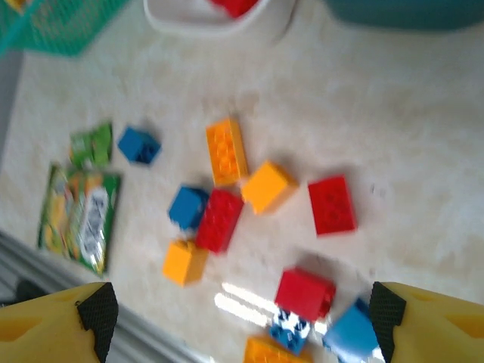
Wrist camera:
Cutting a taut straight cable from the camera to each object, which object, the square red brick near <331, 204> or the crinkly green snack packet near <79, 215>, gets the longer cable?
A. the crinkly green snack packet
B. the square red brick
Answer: A.
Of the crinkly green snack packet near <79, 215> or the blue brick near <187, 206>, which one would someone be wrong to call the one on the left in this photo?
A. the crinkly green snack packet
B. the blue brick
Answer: B.
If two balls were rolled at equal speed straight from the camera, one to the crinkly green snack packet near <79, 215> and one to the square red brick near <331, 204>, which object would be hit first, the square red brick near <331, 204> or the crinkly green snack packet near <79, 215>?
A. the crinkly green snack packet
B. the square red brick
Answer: B.
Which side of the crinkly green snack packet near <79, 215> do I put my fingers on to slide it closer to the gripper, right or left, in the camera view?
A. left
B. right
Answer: A.
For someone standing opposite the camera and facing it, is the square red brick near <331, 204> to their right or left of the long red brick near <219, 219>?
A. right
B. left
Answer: B.
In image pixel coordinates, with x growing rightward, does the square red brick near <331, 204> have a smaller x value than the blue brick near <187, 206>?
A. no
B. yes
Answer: A.
